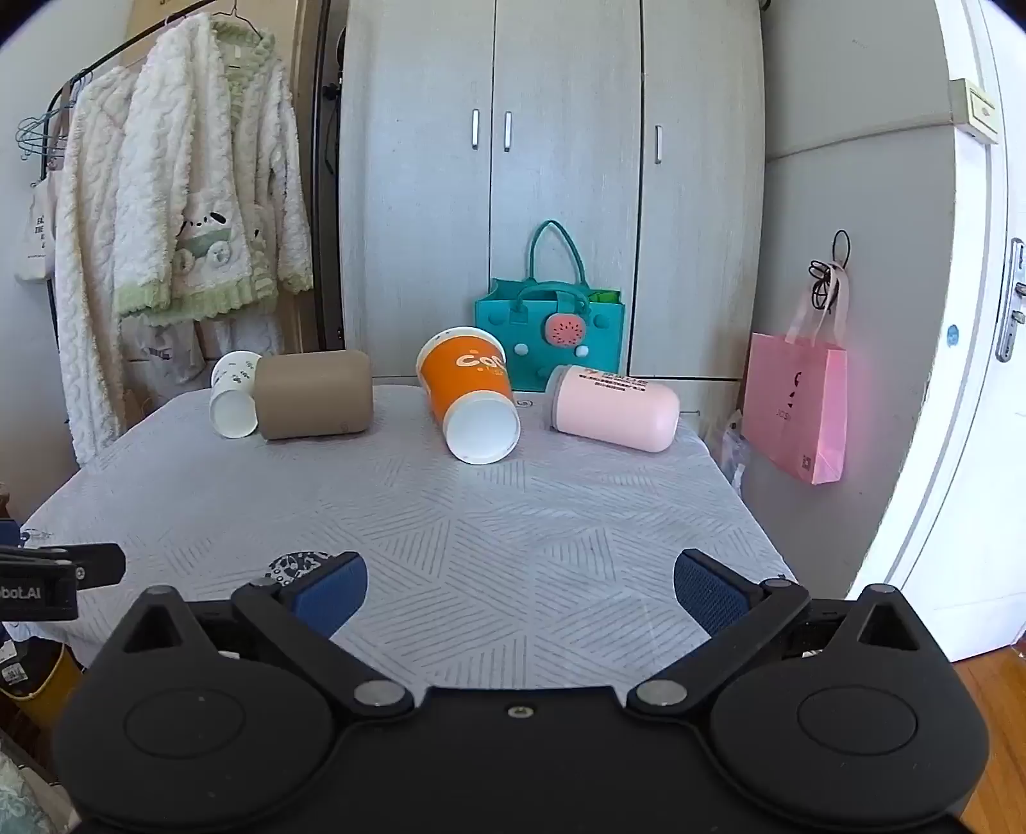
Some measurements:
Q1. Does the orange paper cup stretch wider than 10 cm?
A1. No.

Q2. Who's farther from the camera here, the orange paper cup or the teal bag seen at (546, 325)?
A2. The teal bag.

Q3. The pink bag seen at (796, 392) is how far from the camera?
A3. ~83.9 cm.

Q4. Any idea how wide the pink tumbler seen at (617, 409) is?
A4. ~5.7 cm.

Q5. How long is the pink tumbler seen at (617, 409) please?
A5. ~11.1 cm.

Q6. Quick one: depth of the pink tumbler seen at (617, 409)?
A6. ~39.2 cm.

